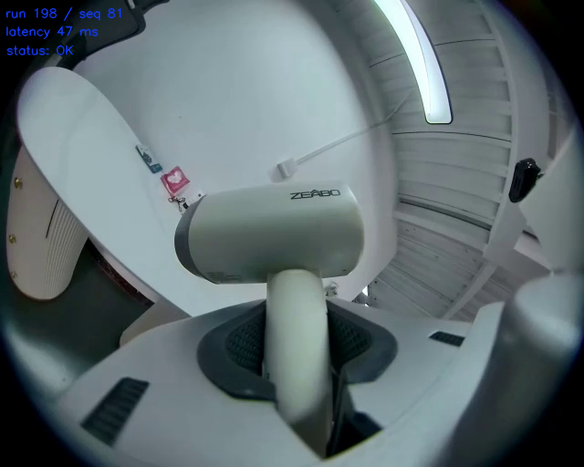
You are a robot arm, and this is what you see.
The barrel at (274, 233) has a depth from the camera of 0.09 m.
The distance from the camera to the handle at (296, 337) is 0.07 m.
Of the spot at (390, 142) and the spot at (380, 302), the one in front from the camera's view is the spot at (390, 142).
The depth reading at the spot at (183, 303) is 0.69 m.
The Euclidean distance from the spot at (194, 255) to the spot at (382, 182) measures 1.55 m.
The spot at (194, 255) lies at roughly 0.09 m from the camera.
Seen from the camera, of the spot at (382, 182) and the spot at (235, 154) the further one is the spot at (382, 182).
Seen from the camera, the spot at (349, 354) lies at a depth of 0.06 m.
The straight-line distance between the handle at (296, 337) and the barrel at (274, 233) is 0.07 m.
